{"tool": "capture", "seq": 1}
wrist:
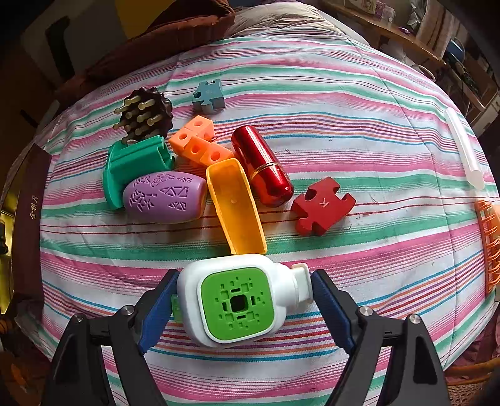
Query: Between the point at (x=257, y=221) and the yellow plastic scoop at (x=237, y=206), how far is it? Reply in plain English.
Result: The 3D distance between the yellow plastic scoop at (x=237, y=206) and the point at (x=257, y=221) comes to 1.8 centimeters.
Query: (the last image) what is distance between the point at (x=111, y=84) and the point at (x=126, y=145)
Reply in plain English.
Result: Straight-line distance, the point at (x=111, y=84) to the point at (x=126, y=145): 26.4 centimeters.
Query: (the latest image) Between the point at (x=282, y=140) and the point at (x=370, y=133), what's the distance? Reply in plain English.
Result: Straight-line distance, the point at (x=282, y=140) to the point at (x=370, y=133): 10.4 centimeters.
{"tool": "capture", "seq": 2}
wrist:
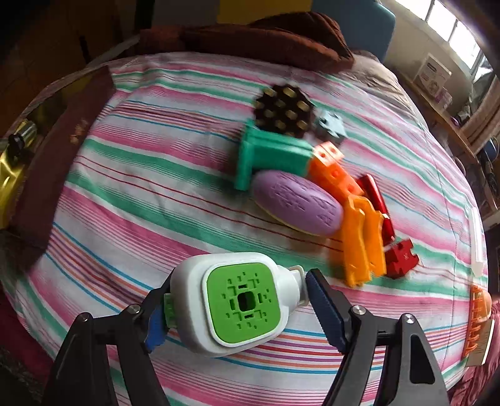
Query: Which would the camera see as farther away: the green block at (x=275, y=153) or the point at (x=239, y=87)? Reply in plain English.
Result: Between the green block at (x=275, y=153) and the point at (x=239, y=87), the greater distance from the camera belongs to the point at (x=239, y=87).
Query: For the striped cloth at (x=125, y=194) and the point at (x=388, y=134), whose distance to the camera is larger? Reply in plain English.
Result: Of the pair the striped cloth at (x=125, y=194) and the point at (x=388, y=134), the one farther out is the point at (x=388, y=134).
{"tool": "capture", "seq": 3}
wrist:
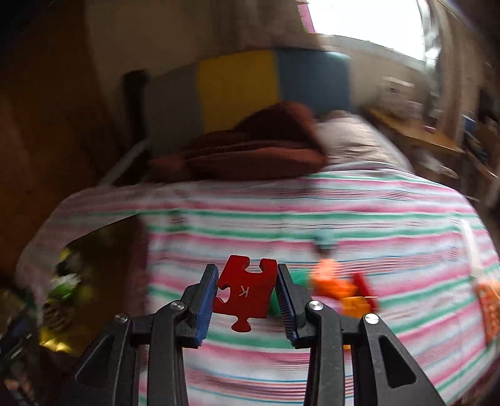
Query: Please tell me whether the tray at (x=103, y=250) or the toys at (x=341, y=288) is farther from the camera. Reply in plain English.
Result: Comparing the tray at (x=103, y=250) with the toys at (x=341, y=288), the object at greater depth is the tray.
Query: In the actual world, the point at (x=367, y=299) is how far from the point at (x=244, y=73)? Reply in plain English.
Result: Measured point to point, the point at (x=367, y=299) and the point at (x=244, y=73) are 95.1 centimeters apart.
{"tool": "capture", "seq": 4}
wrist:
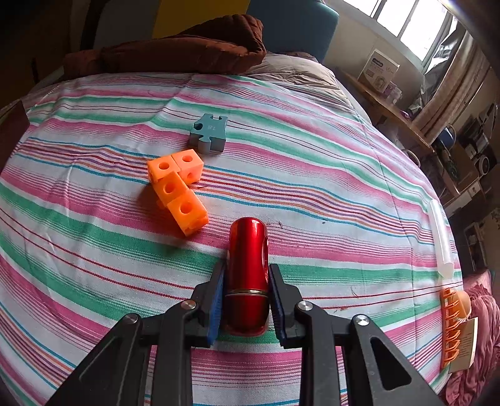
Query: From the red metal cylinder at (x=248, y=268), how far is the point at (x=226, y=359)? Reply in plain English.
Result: The direct distance between the red metal cylinder at (x=248, y=268) and the point at (x=226, y=359) works out to 5.9 centimeters.
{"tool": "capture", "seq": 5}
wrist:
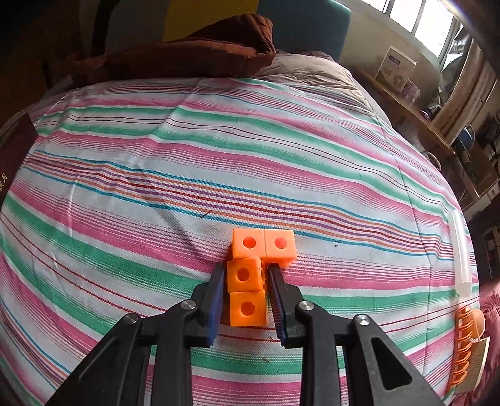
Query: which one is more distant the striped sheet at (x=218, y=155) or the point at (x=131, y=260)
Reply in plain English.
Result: From the camera's viewpoint, the farther of the striped sheet at (x=218, y=155) and the point at (x=131, y=260) is the striped sheet at (x=218, y=155).
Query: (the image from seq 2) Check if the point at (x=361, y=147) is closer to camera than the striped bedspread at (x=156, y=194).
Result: No
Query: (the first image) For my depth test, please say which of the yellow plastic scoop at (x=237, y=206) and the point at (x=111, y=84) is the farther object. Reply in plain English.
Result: Looking at the yellow plastic scoop at (x=237, y=206) and the point at (x=111, y=84), the one further back is the point at (x=111, y=84).
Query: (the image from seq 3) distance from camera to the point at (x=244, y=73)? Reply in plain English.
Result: The distance between the lens and the point at (x=244, y=73) is 70.9 centimeters.
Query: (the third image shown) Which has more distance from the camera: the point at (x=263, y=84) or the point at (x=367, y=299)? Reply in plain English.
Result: Ranking the point at (x=367, y=299) and the point at (x=263, y=84) by depth, the farther comes out as the point at (x=263, y=84).
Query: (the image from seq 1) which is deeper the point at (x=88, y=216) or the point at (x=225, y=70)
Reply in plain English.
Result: Between the point at (x=225, y=70) and the point at (x=88, y=216), the one that lies farther from the camera is the point at (x=225, y=70).
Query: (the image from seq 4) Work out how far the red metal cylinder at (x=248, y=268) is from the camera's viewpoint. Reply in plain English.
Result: Relative to the camera, the red metal cylinder at (x=248, y=268) sits at a depth of 10.4 centimeters.
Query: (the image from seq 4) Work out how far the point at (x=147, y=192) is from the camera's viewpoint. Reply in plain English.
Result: The range from the camera to the point at (x=147, y=192) is 13.5 centimeters.
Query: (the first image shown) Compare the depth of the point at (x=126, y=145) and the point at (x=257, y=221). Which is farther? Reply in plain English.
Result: In terms of distance to the camera, between the point at (x=126, y=145) and the point at (x=257, y=221) the larger belongs to the point at (x=126, y=145).
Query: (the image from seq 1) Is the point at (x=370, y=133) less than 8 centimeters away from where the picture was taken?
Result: No
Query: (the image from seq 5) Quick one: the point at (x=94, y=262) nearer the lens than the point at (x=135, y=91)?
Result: Yes
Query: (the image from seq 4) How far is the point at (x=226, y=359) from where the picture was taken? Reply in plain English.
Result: Looking through the camera, the point at (x=226, y=359) is about 9.2 centimeters away.
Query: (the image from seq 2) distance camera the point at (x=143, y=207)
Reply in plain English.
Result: The point at (x=143, y=207) lies at roughly 14.1 centimeters from the camera.
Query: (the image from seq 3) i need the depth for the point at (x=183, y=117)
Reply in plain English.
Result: The point at (x=183, y=117) appears at a camera distance of 86.9 centimeters.
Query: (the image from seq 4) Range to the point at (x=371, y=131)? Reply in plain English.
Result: Looking through the camera, the point at (x=371, y=131) is about 32.1 centimeters away.
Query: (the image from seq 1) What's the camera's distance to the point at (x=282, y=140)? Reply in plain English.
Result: The camera is separated from the point at (x=282, y=140) by 16.5 centimeters.
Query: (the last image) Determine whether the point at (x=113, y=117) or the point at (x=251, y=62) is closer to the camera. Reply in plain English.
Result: Out of the point at (x=113, y=117) and the point at (x=251, y=62), closest to the camera is the point at (x=113, y=117).
